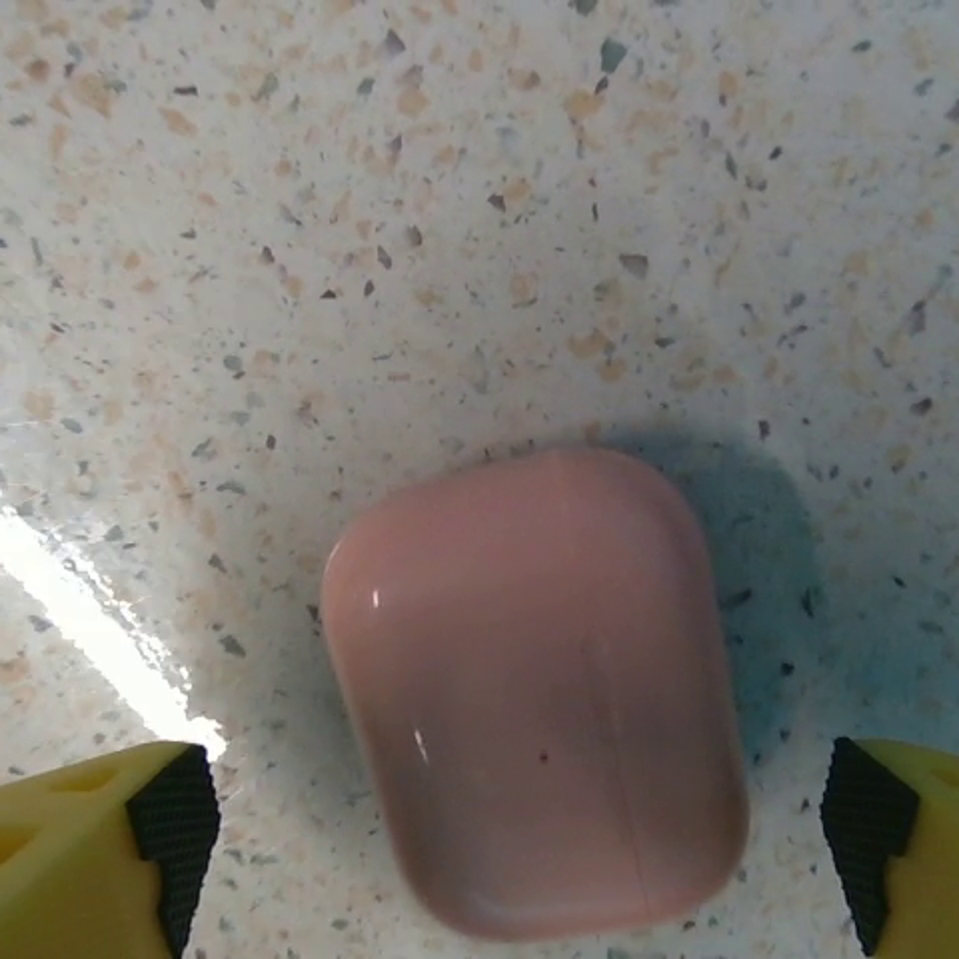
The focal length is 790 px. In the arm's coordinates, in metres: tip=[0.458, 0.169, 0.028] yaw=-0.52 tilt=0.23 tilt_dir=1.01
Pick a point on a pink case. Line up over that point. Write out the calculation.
Pink case: pixel (534, 690)
Where the gripper would land: (518, 778)
Error right in the image ≈ 0.002 m
Error up in the image ≈ 0.015 m
Image right, in the arm's axes = (cos(yaw), sin(yaw)) = (cos(-0.52), sin(-0.52)) = (0.868, -0.497)
Image up, in the arm's axes = (-sin(yaw), cos(yaw)) = (0.497, 0.868)
Move = error right · image right + error up · image up = 0.002 · (0.868, -0.497) + 0.015 · (0.497, 0.868) = (0.009, 0.012) m
Target = tip + move = (0.458, 0.169) + (0.009, 0.012) = (0.467, 0.181) m
Distance to move = √(0.009² + 0.012²) = 0.015 m
Lined up already (within 0.02 m)? 0.015 < 0.02, so yes
